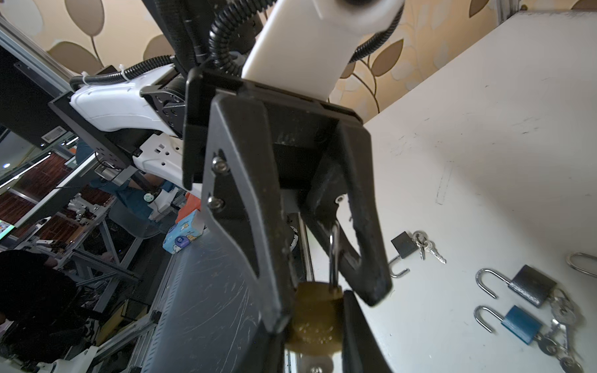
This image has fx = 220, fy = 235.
| straight-line distance the brass padlock near [312, 322] to point [210, 172] | 7.4 cm |
| straight-line distance the dark padlock near [531, 285] to the blue padlock near [521, 323] | 4.0 cm |
| straight-line distance the silver key near [316, 366] to point [310, 333] | 1.5 cm |
